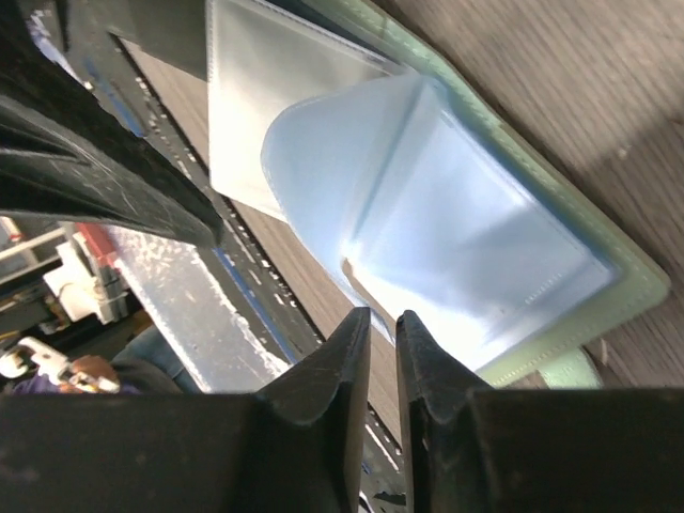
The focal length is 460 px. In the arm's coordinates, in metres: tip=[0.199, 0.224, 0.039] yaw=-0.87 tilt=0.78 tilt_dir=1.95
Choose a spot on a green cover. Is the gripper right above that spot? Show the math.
Green cover: pixel (636, 293)
Spot straight below the gripper: (429, 281)
Gap right in the picture ≈ 0.062 m
Gap up in the picture ≈ 0.030 m, after correcting for the viewing angle (in raw pixels, the point is below the landing spot)
Picture right, in the arm's axes = (cos(yaw), sin(yaw)) = (cos(-0.87), sin(-0.87)) = (0.645, -0.764)
Picture up, in the arm's axes = (-sin(yaw), cos(yaw)) = (0.764, 0.645)
Move = gap right × picture right + gap up × picture up = 0.062 × (0.645, -0.764) + 0.030 × (0.764, 0.645) = (0.063, -0.028) m
Goal = tip + move = (0.199, 0.224) + (0.063, -0.028) = (0.262, 0.196) m
Distance to move = √(0.063² + (-0.028)²) = 0.069 m
Lined up (within 0.02 m)? 0.069 ≥ 0.02, so no
